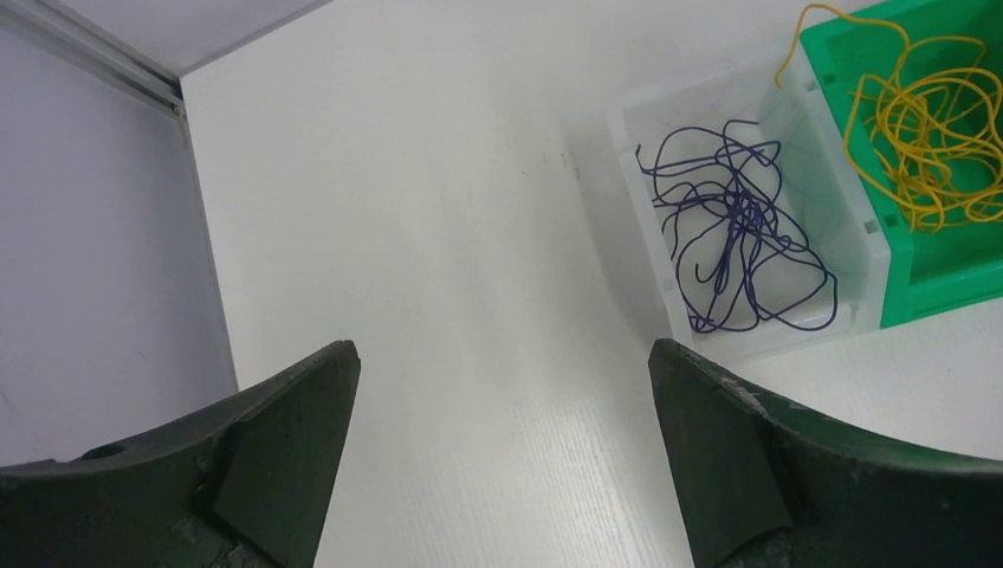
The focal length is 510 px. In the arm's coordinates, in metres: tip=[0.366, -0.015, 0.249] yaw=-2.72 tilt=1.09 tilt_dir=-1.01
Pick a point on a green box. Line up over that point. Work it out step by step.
Green box: at (945, 271)
Where the gripper would land: (588, 371)
Gap right in the image ≈ 0.217 m
Gap up in the image ≈ 0.053 m
Image right, in the arm's axes = (cos(yaw), sin(yaw)) = (cos(-2.72), sin(-2.72)) = (-0.912, -0.409)
Image up, in the arm's axes = (-sin(yaw), cos(yaw)) = (0.409, -0.912)
Move = gap right × image right + gap up × image up = 0.217 × (-0.912, -0.409) + 0.053 × (0.409, -0.912) = (-0.176, -0.137) m
Target = tip + move = (0.366, -0.015) + (-0.176, -0.137) = (0.190, -0.152) m
Distance to move = √((-0.176)² + (-0.137)²) = 0.223 m
Lined up already (within 0.02 m)? 0.223 ≥ 0.02, so no
